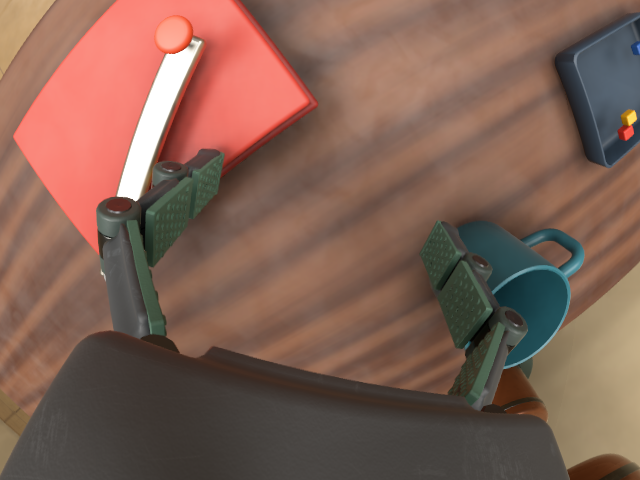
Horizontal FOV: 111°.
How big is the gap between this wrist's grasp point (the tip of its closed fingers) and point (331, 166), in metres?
0.080

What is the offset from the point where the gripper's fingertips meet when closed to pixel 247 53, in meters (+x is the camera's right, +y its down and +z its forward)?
(-0.042, -0.083, -0.018)

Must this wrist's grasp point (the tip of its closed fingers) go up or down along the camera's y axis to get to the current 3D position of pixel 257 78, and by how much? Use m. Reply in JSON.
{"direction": "up", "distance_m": 0.070}

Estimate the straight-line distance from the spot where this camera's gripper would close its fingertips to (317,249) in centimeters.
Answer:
9.9

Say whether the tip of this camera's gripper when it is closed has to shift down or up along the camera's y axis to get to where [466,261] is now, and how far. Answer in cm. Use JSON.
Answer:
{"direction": "down", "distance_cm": 2.5}

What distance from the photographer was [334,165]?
239mm

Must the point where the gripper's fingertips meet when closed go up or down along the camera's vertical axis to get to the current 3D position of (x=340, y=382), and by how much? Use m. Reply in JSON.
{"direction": "down", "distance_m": 0.040}

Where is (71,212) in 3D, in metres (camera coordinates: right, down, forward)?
(-0.168, -0.019, 0.180)

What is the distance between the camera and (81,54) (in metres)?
0.140

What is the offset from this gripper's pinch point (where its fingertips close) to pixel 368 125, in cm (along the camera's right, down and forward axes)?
(3.1, -6.8, 5.8)

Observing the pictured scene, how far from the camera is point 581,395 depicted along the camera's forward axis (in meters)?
0.721

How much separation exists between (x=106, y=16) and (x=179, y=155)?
101 millimetres

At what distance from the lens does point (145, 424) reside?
32 millimetres

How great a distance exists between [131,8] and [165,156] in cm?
9.3

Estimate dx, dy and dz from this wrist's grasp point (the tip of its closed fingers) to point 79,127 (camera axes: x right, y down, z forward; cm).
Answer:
(-15.2, -5.5, -1.1)

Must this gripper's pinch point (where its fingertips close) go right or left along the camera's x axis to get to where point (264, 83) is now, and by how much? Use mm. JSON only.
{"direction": "left", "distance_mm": 33}

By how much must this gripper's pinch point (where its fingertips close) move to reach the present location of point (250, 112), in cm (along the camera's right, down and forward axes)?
(-4.1, -5.3, -0.5)

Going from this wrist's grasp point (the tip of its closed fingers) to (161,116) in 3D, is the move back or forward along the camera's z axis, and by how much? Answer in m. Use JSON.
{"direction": "back", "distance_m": 0.026}

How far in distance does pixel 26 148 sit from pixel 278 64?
183mm

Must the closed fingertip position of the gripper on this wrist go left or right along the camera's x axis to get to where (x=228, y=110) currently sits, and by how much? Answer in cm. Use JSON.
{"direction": "left", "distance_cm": 5.3}
